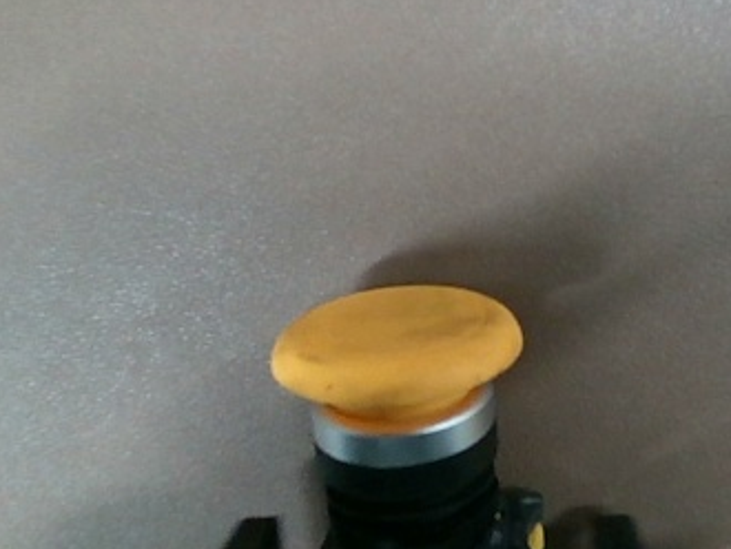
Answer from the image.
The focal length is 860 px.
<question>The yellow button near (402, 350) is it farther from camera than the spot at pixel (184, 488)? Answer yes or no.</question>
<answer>no</answer>
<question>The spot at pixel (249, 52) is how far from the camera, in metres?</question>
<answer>about 0.151 m</answer>
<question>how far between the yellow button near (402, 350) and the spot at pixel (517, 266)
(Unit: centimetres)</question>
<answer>about 3.1 cm</answer>
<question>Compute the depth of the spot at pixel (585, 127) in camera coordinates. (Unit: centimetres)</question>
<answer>about 14.0 cm</answer>
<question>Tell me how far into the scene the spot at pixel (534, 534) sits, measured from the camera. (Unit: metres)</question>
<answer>about 0.145 m</answer>
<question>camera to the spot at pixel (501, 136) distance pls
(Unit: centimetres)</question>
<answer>about 14.4 cm</answer>
